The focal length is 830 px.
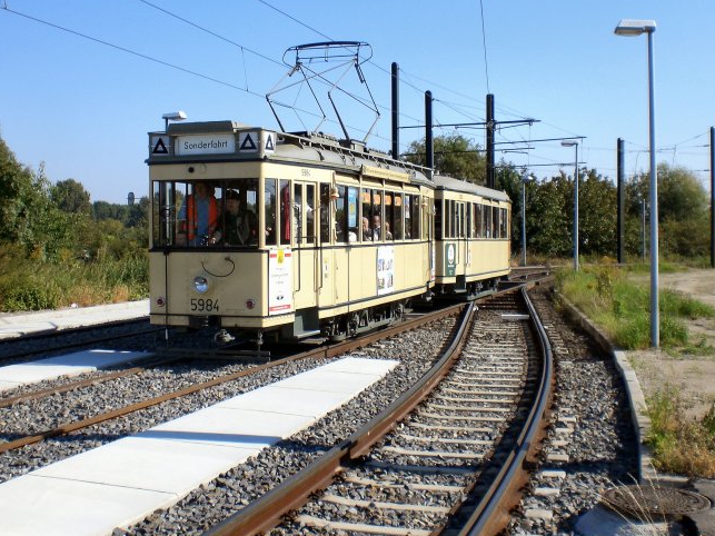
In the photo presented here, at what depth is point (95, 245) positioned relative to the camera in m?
40.6

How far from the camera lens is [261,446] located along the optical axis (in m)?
7.44

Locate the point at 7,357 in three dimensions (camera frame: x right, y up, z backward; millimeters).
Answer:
(-5580, -1426, -13051)

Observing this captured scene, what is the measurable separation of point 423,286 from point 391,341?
421cm

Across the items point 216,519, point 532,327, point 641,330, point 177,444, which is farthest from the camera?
point 532,327

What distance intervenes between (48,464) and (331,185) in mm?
7583

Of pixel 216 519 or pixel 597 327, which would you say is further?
pixel 597 327

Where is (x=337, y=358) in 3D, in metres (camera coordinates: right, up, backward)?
(-0.33, -1.46, -13.41)

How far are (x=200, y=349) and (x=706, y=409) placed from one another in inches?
283

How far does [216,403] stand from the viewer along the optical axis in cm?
957

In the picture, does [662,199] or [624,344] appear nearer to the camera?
[624,344]

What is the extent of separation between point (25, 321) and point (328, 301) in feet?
27.0

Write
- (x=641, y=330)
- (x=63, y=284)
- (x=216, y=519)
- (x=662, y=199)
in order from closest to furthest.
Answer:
(x=216, y=519), (x=641, y=330), (x=63, y=284), (x=662, y=199)

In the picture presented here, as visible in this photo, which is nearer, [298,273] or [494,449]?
[494,449]

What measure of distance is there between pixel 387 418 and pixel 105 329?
35.3 feet

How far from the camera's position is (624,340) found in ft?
46.4

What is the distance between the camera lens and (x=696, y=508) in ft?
18.9

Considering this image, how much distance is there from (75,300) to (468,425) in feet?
51.7

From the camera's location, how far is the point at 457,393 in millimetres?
10557

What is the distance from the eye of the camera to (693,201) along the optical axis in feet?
249

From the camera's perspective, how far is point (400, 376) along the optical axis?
453 inches

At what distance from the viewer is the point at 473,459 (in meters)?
7.44

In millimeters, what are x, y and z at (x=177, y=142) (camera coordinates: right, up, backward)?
(-2752, 1911, -12539)
